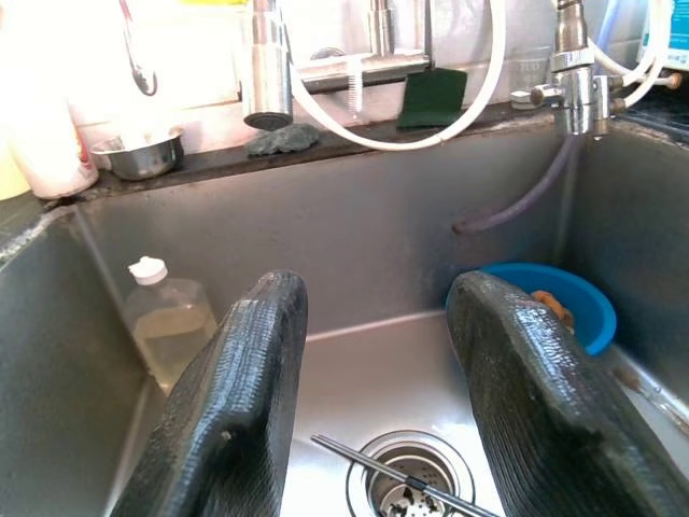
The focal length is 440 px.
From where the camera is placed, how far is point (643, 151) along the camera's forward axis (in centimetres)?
37.0

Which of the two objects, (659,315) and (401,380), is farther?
(401,380)

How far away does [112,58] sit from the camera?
40.8 centimetres

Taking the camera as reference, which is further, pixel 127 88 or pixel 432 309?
pixel 432 309

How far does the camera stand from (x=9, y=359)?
0.929 ft

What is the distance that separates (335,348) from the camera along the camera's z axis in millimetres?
510

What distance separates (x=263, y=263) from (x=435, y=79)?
26.6 centimetres

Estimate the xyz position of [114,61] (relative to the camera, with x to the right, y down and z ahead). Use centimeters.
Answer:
(-22.4, -18.7, 40.9)

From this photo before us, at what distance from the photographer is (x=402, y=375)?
46.7cm

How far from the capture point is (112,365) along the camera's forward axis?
411 millimetres

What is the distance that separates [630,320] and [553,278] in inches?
3.33

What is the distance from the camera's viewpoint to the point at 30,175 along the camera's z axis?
0.383 meters

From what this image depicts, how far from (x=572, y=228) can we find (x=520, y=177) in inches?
3.48

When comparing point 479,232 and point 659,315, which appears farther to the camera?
point 479,232

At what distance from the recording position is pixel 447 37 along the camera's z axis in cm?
43.5

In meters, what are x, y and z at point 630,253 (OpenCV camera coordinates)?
(0.271, -0.003, 0.407)

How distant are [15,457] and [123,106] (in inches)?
12.63

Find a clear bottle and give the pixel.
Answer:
(163,324)

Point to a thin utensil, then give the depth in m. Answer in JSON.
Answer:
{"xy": [398, 478], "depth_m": 0.373}
